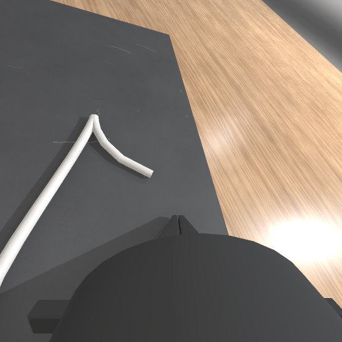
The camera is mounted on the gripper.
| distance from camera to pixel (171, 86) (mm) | 194 |
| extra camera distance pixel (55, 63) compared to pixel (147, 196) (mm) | 33 |
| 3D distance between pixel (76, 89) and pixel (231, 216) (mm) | 179 |
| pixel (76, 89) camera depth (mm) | 149 |
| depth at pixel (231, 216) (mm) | 139 |
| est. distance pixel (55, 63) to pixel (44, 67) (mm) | 11 |
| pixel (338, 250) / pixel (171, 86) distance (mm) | 240 |
